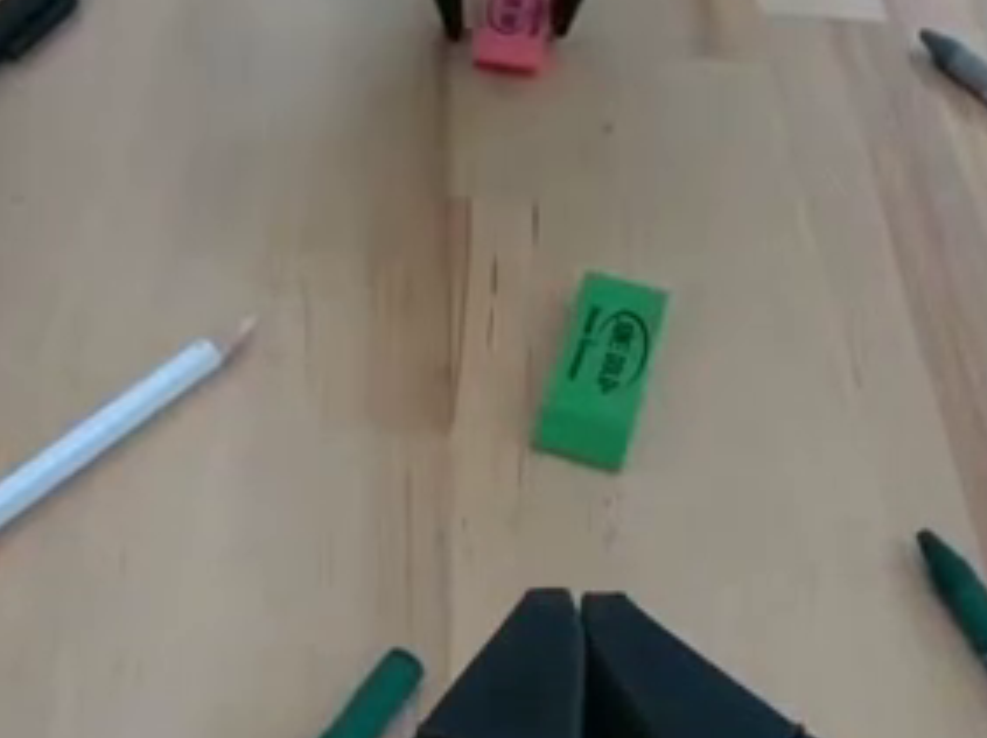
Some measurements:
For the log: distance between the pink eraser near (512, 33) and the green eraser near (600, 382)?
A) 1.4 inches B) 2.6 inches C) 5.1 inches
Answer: C)
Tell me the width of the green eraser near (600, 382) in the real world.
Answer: 0.8 inches
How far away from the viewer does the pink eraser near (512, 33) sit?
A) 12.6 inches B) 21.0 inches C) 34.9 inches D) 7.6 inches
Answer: A)
